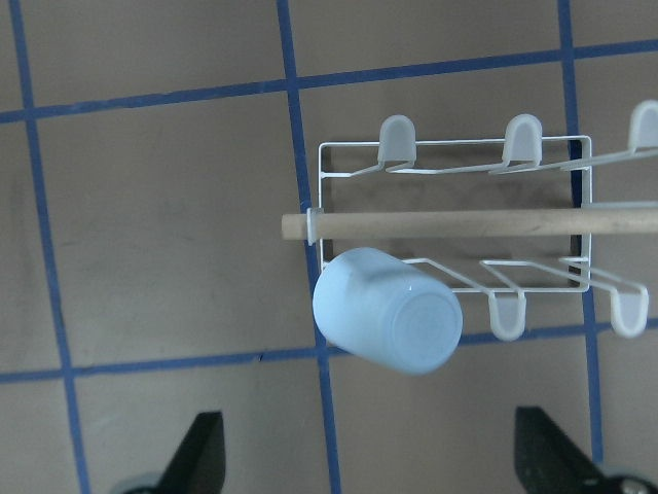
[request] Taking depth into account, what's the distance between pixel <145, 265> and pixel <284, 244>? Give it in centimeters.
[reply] 12.7 centimeters
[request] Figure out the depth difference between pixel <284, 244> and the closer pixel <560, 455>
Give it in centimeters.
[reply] 30.9 centimeters
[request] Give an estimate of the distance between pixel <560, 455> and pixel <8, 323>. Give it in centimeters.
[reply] 48.1 centimeters
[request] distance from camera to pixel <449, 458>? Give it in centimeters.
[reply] 43.3 centimeters
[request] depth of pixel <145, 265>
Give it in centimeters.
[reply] 43.1 centimeters
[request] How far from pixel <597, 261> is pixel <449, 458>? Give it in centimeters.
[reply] 21.8 centimeters
